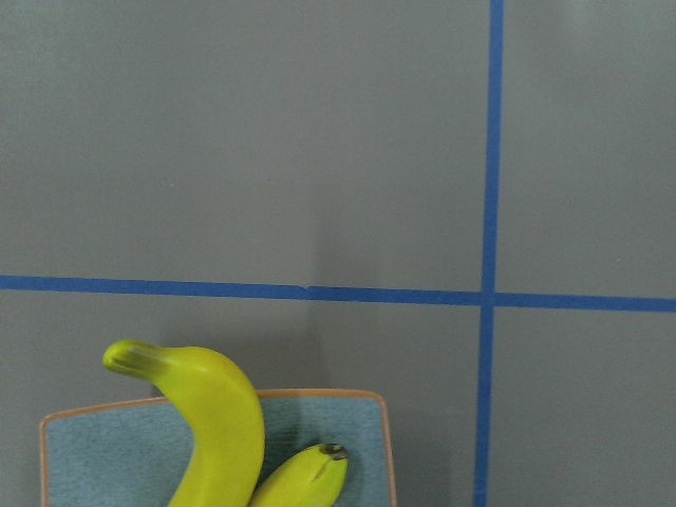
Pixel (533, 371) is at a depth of 36 cm.
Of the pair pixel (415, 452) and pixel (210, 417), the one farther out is pixel (415, 452).
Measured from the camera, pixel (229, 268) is 36 cm away.
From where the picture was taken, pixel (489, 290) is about 36 cm away.
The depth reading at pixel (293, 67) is 37 cm.
